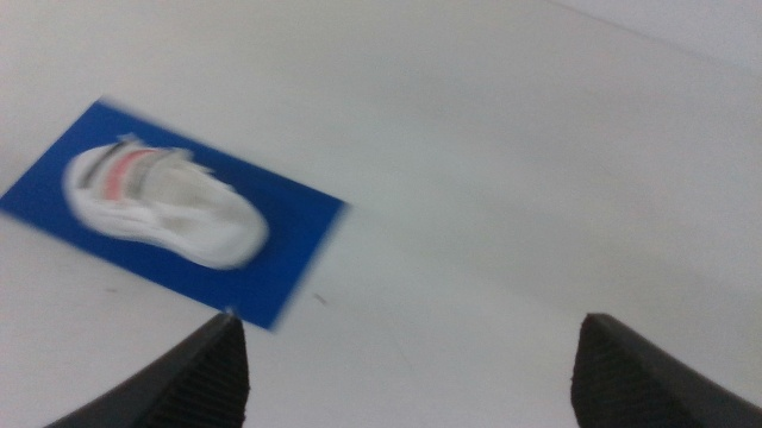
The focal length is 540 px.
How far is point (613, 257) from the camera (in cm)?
36.7
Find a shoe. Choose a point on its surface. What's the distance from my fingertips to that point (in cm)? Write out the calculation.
Where the fingertips would meet: at (406, 361), depth ≈ 11.9 cm
Shoe: at (161, 208), depth ≈ 30.8 cm
Forward = object depth - fingertip depth = 30.8 - 11.9 = 18.9 cm
Right of the fingertips ≈ -12.8 cm
Down from the fingertips ≈ -3.7 cm
Straight-line distance = √(forward² + right² + down²) = √(18.9² + (-12.8)² + (-3.7)²) = 23.1 cm
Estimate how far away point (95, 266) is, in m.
0.329
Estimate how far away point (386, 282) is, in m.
0.341
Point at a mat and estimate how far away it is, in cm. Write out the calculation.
Position in the image: (292, 243)
Edge pixels: (42, 156), (306, 266)
Apparent size = √((306 - 42)² + (266 - 156)²) = 286 px
Actual size ≈ 19.9 cm
Depth = focal length · actual size / apparent size = 540 · 19.9 / 286 = 37.6 cm
